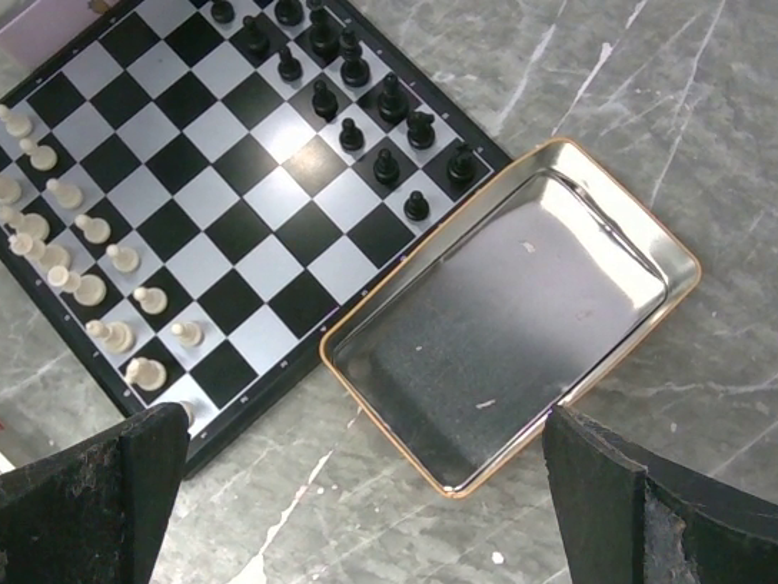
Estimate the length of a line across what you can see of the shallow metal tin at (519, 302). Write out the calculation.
Physical size ≈ 19.7 cm
Endpoints: (384, 431), (632, 196)
Size in the image = √((632 - 384)² + (431 - 196)²) = 342 px
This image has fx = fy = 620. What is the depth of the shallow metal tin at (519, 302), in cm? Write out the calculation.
Depth = focal length · physical size / size in the image = 620 · 19.7 / 342 = 35.7 cm
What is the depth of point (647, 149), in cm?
40.0
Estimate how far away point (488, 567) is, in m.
0.362
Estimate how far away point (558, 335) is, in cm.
37.9
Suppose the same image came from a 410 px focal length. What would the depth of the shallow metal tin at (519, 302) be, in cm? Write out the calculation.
Depth = focal length · physical size / size in the image = 410 · 19.7 / 342 = 23.6 cm
